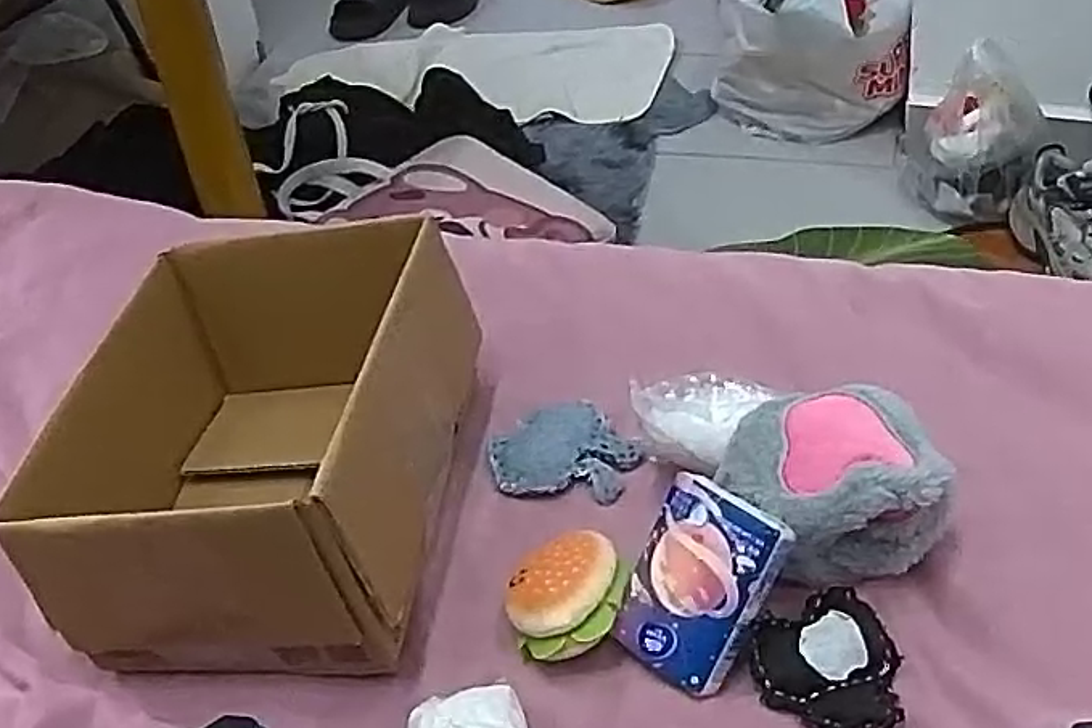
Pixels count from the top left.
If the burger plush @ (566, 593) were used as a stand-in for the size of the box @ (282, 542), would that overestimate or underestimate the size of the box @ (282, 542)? underestimate
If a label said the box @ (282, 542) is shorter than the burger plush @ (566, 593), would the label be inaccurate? yes
